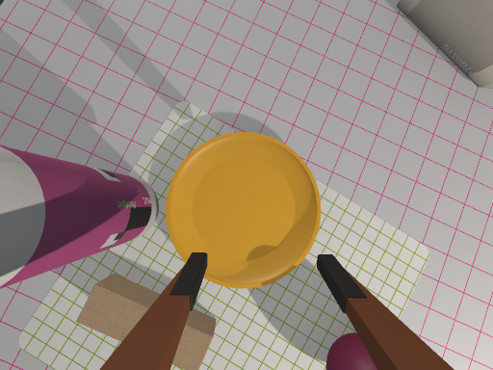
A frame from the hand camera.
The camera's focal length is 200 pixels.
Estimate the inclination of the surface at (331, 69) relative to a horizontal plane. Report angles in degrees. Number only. 0
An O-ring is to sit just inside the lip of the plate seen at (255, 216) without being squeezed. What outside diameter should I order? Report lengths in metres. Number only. 0.126
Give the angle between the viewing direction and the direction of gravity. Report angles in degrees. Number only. 5
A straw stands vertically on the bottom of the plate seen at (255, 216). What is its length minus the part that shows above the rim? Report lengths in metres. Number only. 0.009
